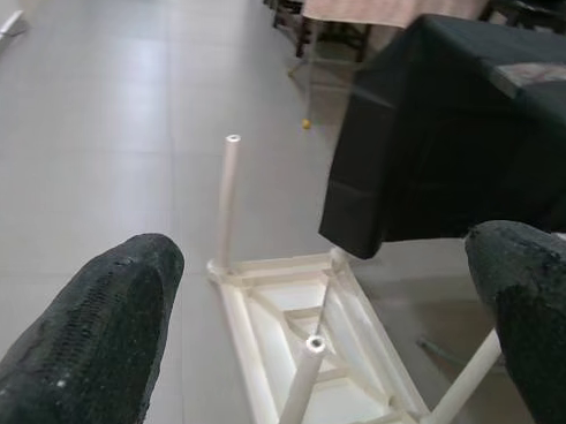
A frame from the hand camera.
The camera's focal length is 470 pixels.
The depth at the point at (307,393) is 26.7 inches.
In camera coordinates, the point at (326,277) has a depth of 49.8 inches.
Along the camera's viewing axis, the point at (89,381) is 2.5 inches out.
The point at (80,343) lies at roughly 2.6 inches from the camera.
The range from the camera to the point at (152,297) is 3.3 inches.
The point at (326,277) and the point at (117,395) are 47.8 inches apart.
The point at (307,393) and the point at (531,386) are 25.4 inches apart.
Going straight from the point at (80,343) to the point at (152,297) covers 0.8 inches.
